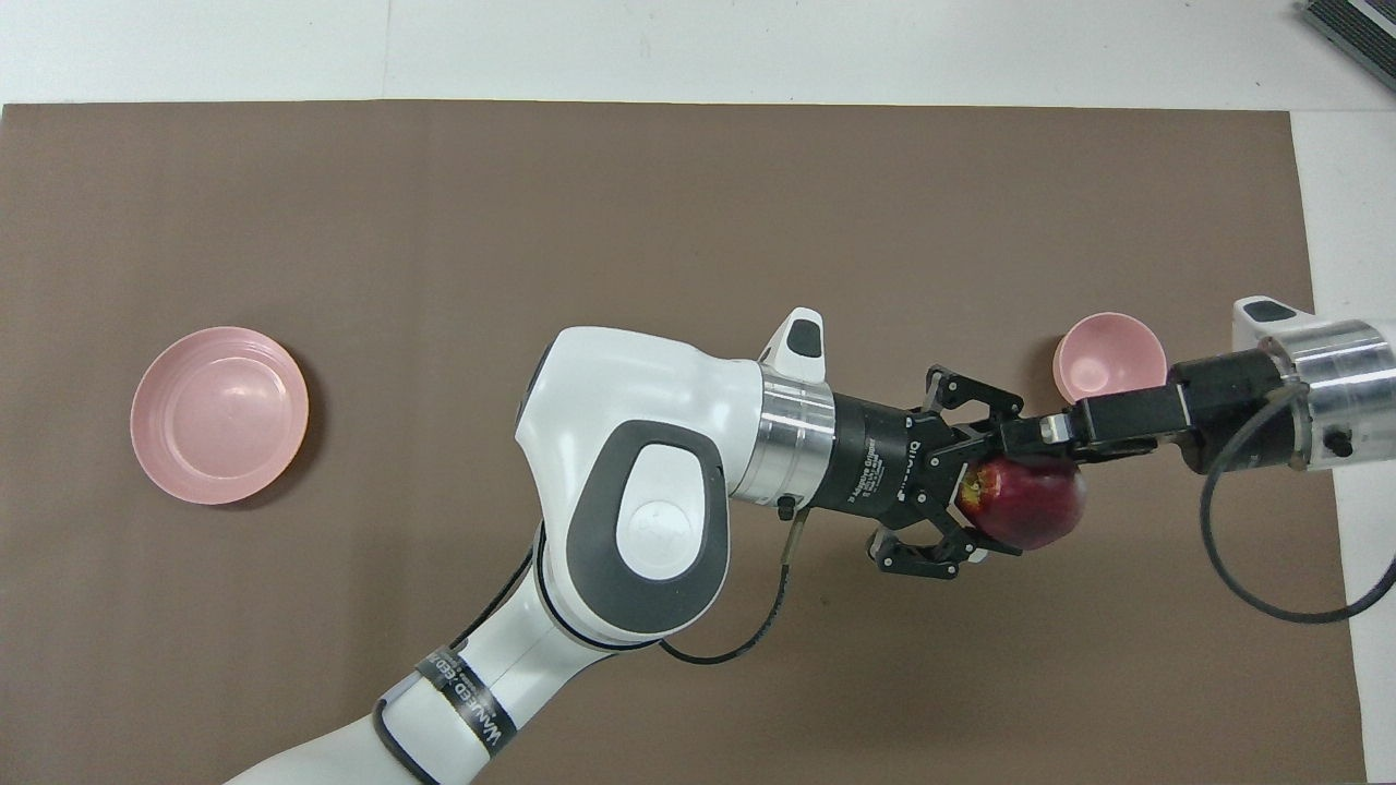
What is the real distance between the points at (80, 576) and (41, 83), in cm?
61.4
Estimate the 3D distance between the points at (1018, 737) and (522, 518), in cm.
60.6
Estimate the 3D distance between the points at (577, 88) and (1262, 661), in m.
1.050
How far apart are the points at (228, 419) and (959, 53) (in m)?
0.992
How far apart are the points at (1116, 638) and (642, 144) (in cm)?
80.5
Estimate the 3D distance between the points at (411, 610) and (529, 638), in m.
0.448
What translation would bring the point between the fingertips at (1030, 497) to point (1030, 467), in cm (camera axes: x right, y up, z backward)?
-1.5, 2.5, 3.3
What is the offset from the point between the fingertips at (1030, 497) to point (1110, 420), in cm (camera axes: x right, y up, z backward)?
1.1, 5.8, 8.3
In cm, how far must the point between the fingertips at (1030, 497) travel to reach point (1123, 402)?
10.7
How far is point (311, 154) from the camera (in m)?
0.924
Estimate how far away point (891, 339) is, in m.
0.894
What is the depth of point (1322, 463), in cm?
45.3
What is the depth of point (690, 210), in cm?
91.5
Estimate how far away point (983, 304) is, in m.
0.896
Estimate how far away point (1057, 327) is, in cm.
89.3
